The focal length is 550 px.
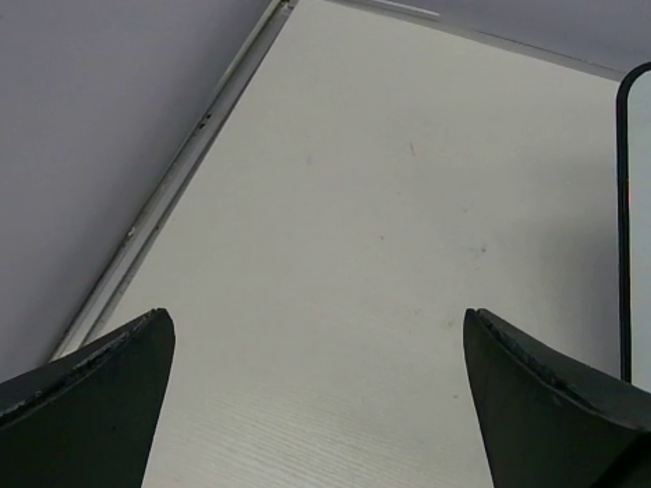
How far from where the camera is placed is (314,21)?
0.661 meters

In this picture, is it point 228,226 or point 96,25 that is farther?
point 228,226

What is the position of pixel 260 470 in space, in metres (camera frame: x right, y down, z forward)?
(-0.048, 0.168, 0.398)

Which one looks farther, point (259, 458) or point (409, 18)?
point (409, 18)

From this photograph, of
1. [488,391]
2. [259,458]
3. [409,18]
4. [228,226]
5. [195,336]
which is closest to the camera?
[488,391]

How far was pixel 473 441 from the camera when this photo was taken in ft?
1.357

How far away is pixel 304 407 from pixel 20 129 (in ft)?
0.937

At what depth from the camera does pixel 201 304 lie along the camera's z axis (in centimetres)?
46.5

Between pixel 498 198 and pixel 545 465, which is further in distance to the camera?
pixel 498 198

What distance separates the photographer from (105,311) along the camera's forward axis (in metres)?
0.468

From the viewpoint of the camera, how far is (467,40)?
2.145 ft

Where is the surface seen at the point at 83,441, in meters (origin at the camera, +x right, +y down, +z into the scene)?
(-0.044, 0.036, 0.099)

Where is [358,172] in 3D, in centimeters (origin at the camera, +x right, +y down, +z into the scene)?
(3.3, -7.1, 54.4)

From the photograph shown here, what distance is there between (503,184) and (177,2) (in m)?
0.357

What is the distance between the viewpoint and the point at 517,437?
0.105 metres

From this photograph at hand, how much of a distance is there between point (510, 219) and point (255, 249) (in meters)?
0.246

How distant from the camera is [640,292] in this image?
377mm

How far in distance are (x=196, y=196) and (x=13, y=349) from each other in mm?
201

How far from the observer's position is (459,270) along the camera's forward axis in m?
0.491

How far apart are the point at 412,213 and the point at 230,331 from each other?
203 millimetres

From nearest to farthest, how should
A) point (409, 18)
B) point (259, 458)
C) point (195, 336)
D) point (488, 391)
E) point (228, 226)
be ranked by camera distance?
1. point (488, 391)
2. point (259, 458)
3. point (195, 336)
4. point (228, 226)
5. point (409, 18)

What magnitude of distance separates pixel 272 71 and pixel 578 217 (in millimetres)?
360

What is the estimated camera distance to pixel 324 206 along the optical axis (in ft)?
1.710
